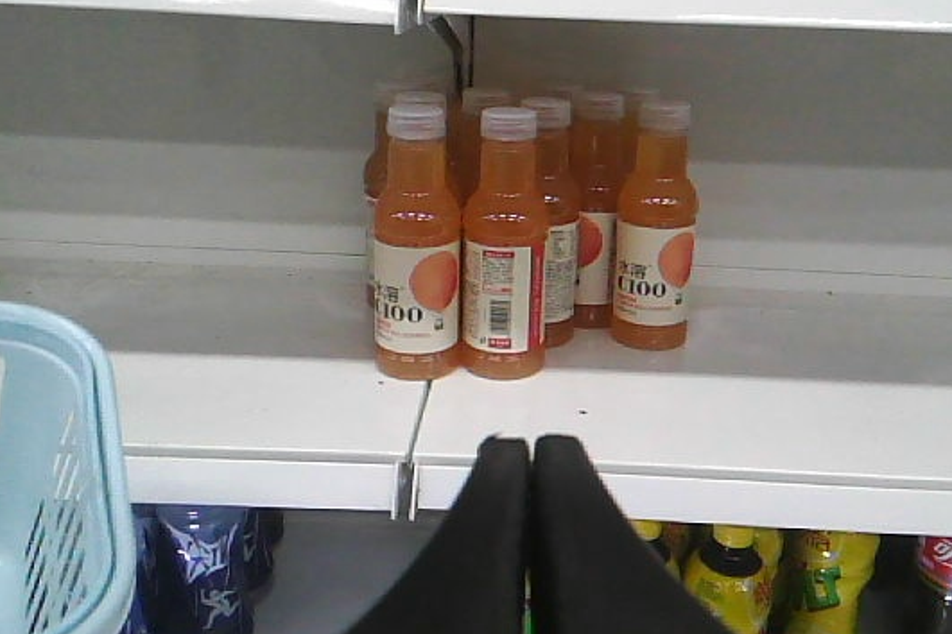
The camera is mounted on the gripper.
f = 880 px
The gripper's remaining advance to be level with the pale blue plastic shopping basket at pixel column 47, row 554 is 21.8 cm.
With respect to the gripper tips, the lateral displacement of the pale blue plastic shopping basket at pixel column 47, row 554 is 20.4 cm left.
